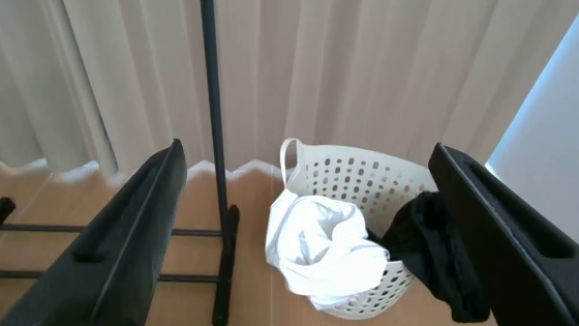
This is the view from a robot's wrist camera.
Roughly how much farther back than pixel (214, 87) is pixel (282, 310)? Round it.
~0.26 metres
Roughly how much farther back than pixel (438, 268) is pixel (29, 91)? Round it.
~0.41 metres
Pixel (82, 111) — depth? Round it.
~1.07 metres
